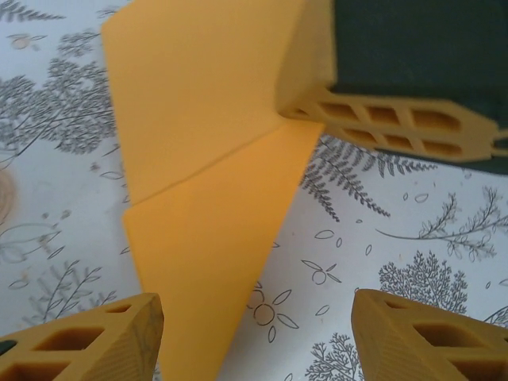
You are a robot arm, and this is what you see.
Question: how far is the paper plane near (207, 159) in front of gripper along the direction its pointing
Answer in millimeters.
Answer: 44 mm.

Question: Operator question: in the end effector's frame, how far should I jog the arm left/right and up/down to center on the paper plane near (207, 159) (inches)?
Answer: Left by 0.7 in; up by 1.2 in.

